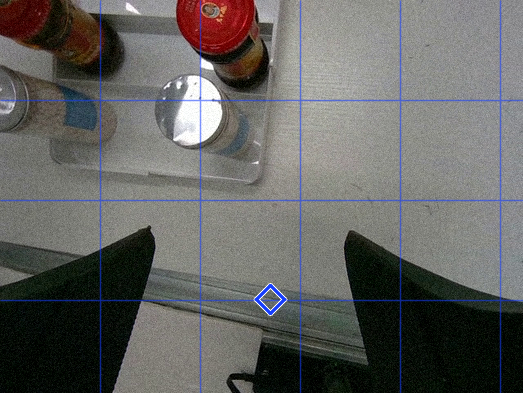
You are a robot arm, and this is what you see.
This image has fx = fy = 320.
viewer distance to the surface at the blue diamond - 420 millimetres.
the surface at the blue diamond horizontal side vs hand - Right.
